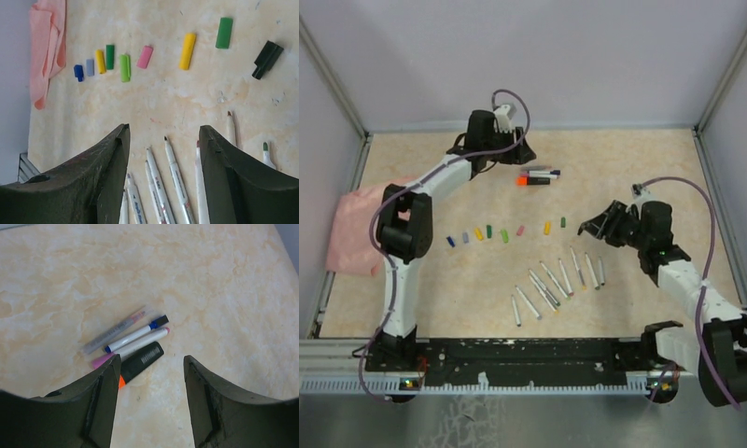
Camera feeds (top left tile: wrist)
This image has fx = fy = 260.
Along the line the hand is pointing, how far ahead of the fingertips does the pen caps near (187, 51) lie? 14.3 centimeters along the approach axis.
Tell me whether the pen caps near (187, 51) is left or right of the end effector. Easy: right.
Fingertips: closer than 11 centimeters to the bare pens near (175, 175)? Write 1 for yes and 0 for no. 0
